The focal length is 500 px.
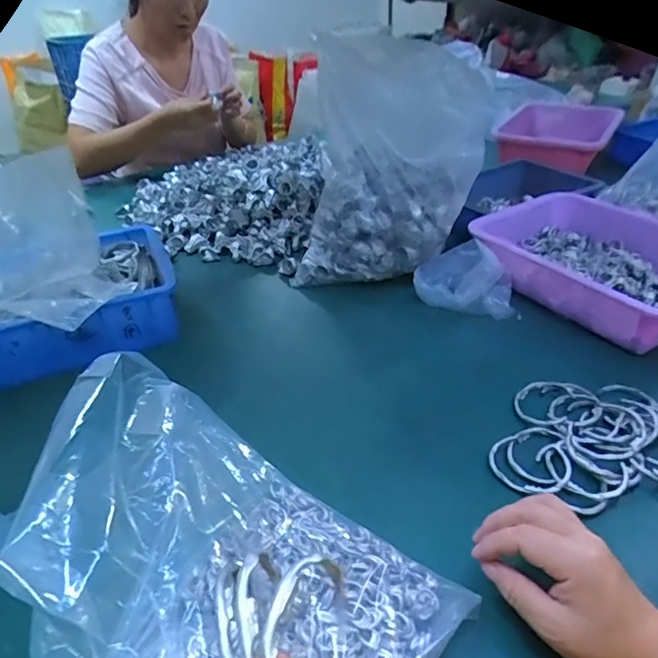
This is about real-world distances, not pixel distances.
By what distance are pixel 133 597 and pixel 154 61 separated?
1248mm

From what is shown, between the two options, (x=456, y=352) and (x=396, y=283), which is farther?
(x=396, y=283)

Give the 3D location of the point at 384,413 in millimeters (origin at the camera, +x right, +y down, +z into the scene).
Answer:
(58, 88, 524)

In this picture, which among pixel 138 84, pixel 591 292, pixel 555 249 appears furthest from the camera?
pixel 138 84

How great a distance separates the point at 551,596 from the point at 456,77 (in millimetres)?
567

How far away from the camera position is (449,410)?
55.0 cm

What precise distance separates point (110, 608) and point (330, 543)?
159mm

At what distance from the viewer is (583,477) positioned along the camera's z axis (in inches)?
17.03

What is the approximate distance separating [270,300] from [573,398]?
0.42 m

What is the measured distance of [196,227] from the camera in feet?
2.89

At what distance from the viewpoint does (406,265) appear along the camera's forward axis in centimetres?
69.7

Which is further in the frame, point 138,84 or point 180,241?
point 138,84

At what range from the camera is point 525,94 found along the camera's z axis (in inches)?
38.70

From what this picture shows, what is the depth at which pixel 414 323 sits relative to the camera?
2.119 ft

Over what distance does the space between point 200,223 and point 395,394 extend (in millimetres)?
511

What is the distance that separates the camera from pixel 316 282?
74.1cm

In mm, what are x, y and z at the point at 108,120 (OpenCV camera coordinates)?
(-504, -475, 1148)

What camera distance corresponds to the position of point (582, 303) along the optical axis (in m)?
0.57

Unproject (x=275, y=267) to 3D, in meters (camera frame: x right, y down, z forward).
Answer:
(-0.086, -0.098, 0.798)

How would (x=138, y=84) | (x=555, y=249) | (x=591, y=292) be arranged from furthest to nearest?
1. (x=138, y=84)
2. (x=555, y=249)
3. (x=591, y=292)

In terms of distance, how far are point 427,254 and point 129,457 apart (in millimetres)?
459

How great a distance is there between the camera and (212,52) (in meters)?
1.24

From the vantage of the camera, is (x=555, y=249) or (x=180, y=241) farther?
(x=180, y=241)
